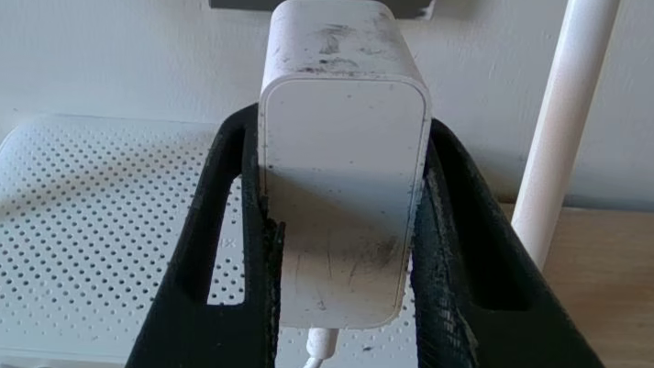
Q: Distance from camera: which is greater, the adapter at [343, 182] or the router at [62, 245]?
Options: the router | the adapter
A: the router
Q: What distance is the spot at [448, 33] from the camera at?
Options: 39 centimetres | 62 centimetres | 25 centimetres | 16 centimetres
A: 25 centimetres
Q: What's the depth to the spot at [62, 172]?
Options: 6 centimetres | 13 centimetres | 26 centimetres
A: 26 centimetres
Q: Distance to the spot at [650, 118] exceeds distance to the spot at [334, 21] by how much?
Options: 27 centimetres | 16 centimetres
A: 16 centimetres
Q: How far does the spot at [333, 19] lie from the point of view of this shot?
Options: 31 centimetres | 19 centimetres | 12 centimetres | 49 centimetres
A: 12 centimetres
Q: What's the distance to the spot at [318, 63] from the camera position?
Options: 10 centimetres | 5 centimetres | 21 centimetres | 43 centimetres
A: 10 centimetres
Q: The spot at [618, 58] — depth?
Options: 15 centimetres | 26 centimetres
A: 26 centimetres
